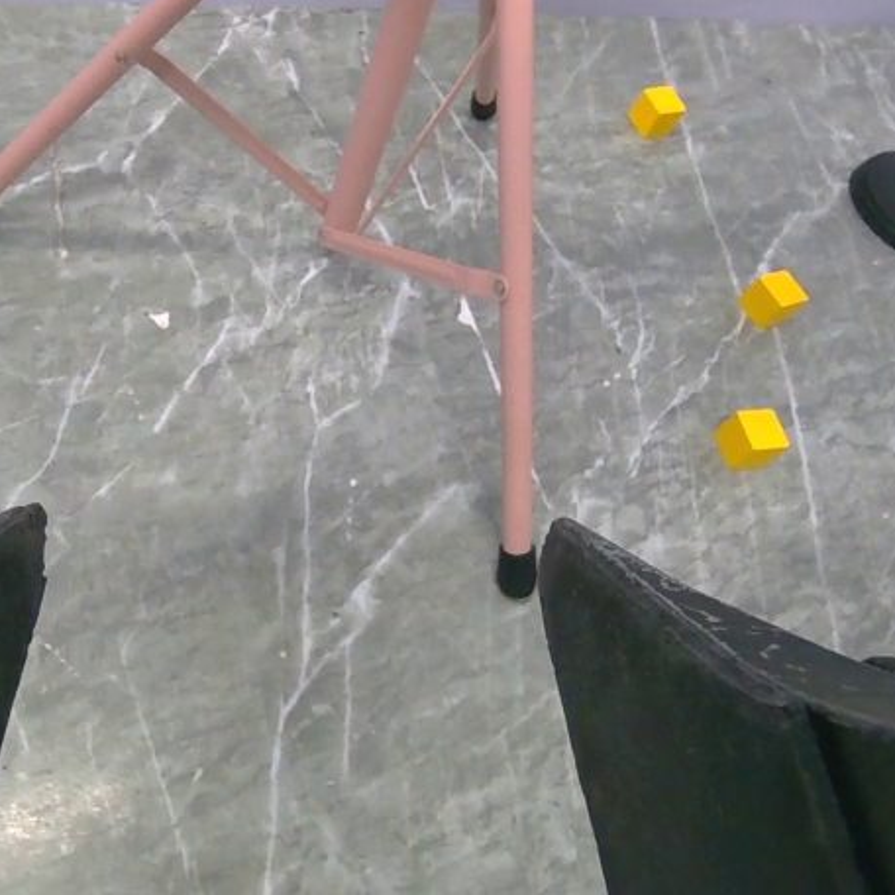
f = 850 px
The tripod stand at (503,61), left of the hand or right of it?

right

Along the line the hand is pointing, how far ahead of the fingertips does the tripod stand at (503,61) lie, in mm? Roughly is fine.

approx. 211 millimetres

